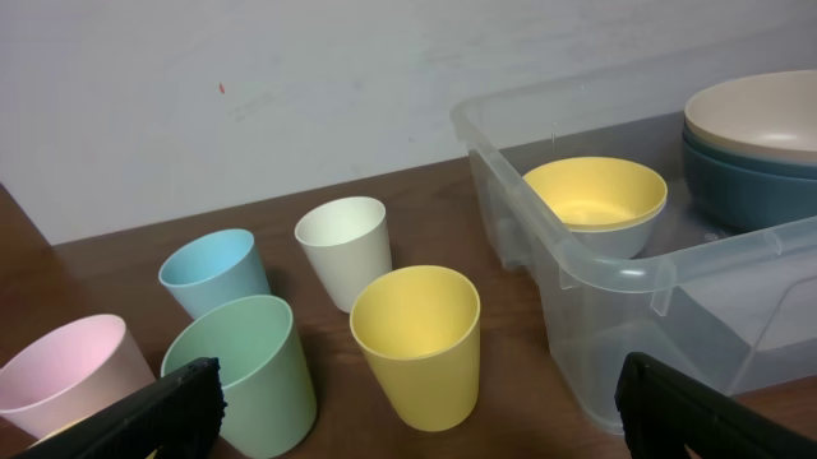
**Question:** How far ahead along the tool axis is the dark blue bowl near x=747, y=191 from the TCP?
A) 9 in B) 13 in
**Answer:** A

**Question:** Is the dark blue bowl near x=747, y=191 further left than the gripper is?
A) Yes B) No
**Answer:** B

